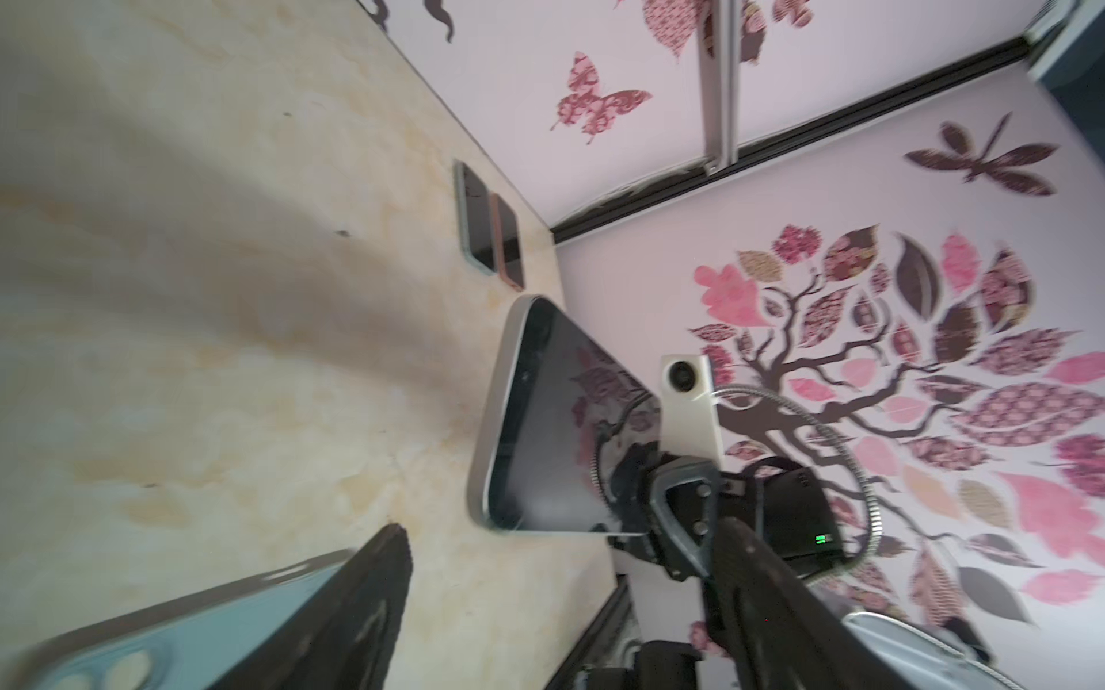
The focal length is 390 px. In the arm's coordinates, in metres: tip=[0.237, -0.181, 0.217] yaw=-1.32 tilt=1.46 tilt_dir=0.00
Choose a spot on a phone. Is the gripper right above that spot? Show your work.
Phone: at (561, 418)
Going straight down, the gripper lands at: (80, 646)
Gap right in the image ~ 0.013 m
Gap up in the image ~ 0.045 m
Image right, in the arm's axes = (cos(yaw), sin(yaw)) = (cos(-1.32), sin(-1.32)) = (0.248, -0.969)
Image up, in the arm's axes = (-sin(yaw), cos(yaw)) = (0.969, 0.248)
Move = gap right * image right + gap up * image up = 0.013 * (0.248, -0.969) + 0.045 * (0.969, 0.248) = (0.047, -0.001) m
Target = tip + move = (0.237, -0.181) + (0.047, -0.001) = (0.284, -0.182) m
Distance to move = sqrt(0.047**2 + (-0.001)**2) = 0.047 m
Lined up (within 0.02 m)? 0.047 >= 0.02, so no
